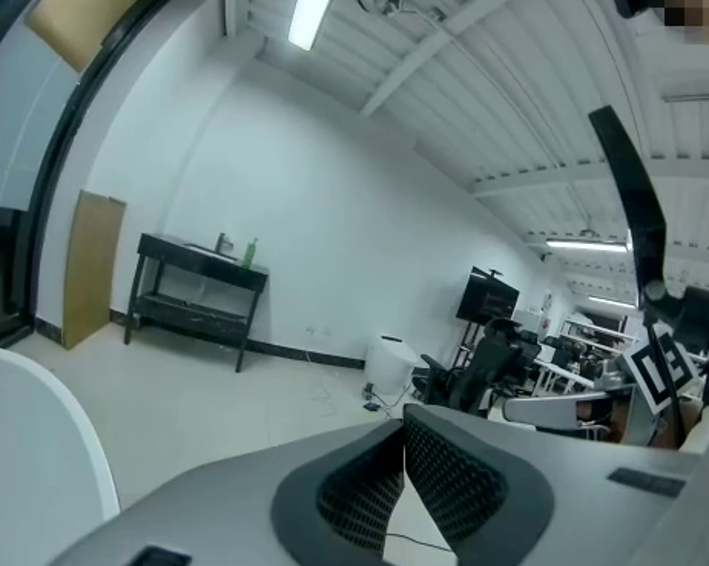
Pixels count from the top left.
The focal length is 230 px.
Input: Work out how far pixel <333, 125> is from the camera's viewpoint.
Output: About 212.5 centimetres.
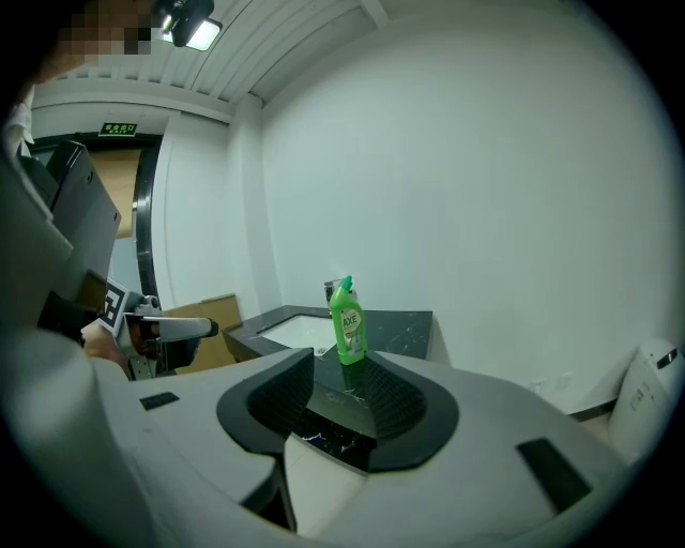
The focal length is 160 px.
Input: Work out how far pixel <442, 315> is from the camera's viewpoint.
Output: About 62.0 centimetres.
